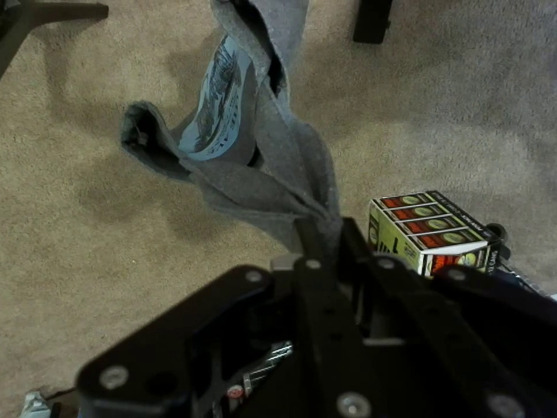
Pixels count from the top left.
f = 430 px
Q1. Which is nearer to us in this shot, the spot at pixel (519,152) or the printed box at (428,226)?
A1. printed box at (428,226)

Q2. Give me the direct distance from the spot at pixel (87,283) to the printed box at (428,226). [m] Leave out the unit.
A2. 1.06

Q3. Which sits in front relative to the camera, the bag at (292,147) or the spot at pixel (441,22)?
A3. bag at (292,147)

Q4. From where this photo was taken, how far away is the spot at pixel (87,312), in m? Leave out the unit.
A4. 1.38

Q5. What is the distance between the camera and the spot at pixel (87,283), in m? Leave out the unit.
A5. 1.33

